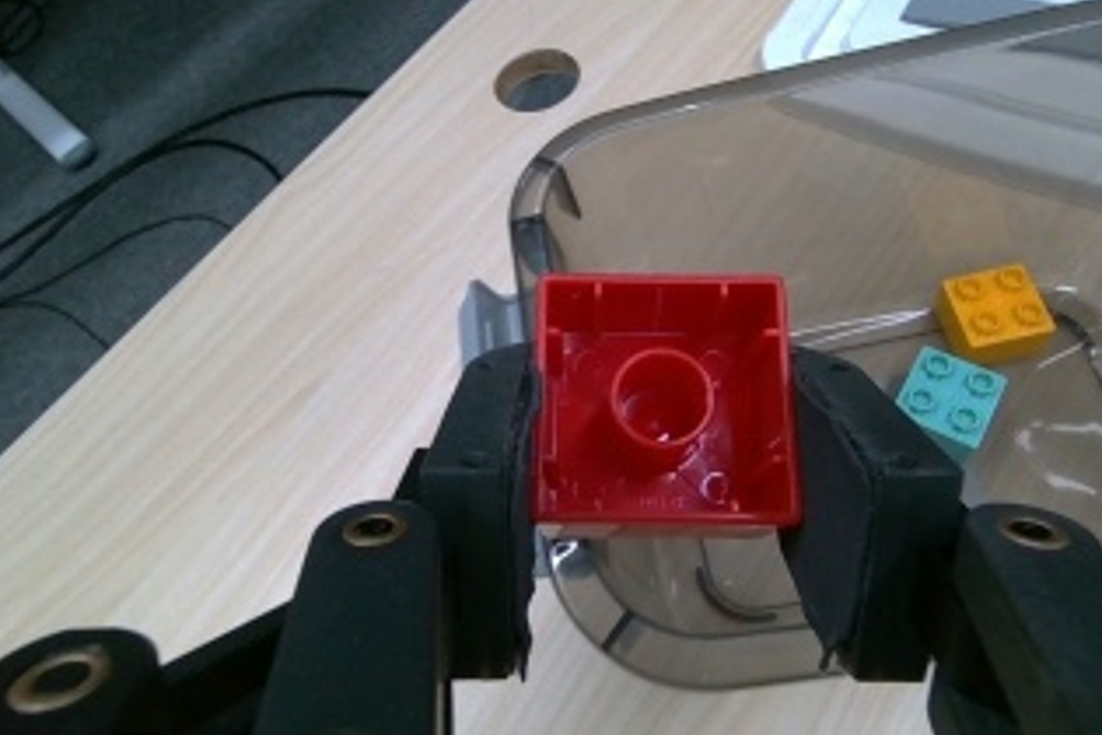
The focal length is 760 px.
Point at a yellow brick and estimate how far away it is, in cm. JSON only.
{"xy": [995, 316], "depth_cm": 28.8}
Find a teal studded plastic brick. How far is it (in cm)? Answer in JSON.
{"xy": [949, 397], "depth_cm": 27.8}
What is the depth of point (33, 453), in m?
0.37
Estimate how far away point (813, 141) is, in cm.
24.3
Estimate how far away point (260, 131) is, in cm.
138.4
